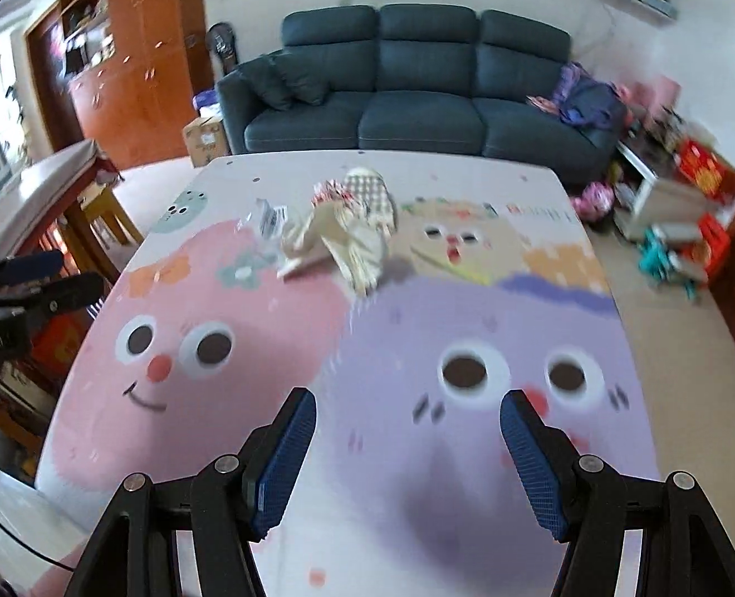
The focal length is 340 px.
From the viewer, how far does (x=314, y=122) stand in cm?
133.2

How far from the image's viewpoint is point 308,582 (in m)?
0.169

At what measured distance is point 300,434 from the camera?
9.4 centimetres

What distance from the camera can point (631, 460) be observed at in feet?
0.629

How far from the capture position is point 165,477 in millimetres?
212

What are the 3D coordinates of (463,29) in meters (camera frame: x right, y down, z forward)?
(0.471, -1.480, 1.408)

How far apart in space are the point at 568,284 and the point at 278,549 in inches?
13.56

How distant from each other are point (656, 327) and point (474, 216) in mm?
1252

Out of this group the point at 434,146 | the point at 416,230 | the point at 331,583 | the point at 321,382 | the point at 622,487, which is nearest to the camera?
the point at 622,487

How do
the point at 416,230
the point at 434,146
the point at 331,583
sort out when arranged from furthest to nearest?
the point at 434,146 > the point at 416,230 > the point at 331,583

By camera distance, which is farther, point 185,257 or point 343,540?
point 185,257

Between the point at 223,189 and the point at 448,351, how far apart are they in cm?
36.5

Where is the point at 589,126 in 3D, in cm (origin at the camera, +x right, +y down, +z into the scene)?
(103.4, -84.2, 124.5)

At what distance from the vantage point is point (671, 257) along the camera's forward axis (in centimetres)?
110.4

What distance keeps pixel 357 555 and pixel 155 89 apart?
2720 mm

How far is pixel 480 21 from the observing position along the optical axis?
4.495 feet

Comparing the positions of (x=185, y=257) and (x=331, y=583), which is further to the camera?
(x=185, y=257)

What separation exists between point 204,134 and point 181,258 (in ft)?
6.017

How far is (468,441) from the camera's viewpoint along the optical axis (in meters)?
0.224

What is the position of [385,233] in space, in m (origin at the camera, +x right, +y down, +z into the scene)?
(0.018, -0.068, 0.356)

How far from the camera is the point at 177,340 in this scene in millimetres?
288

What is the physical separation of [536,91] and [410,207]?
5.749 feet

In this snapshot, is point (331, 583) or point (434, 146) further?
point (434, 146)
